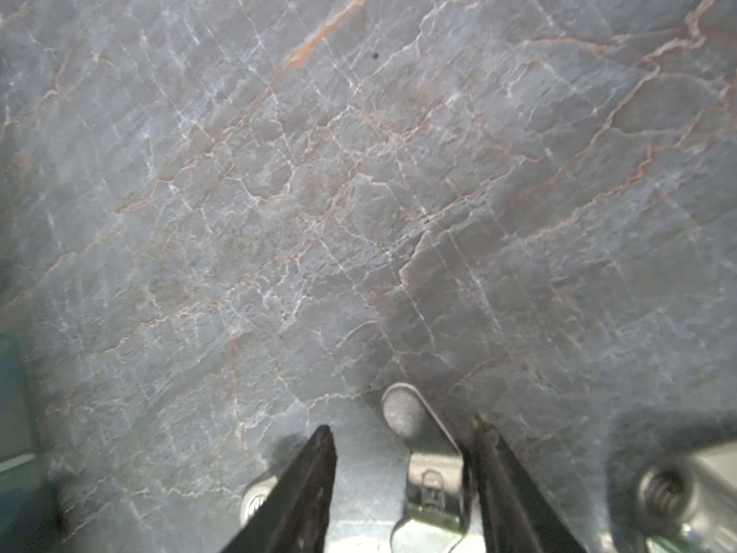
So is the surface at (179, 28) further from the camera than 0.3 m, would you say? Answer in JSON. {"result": false}
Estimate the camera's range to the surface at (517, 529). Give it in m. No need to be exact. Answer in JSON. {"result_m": 0.06}
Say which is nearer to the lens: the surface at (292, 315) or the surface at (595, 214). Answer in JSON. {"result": "surface at (595, 214)"}
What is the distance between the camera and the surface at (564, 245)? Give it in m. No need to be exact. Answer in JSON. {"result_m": 0.09}
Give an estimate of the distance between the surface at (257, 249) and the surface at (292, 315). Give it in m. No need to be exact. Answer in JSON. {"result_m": 0.03}
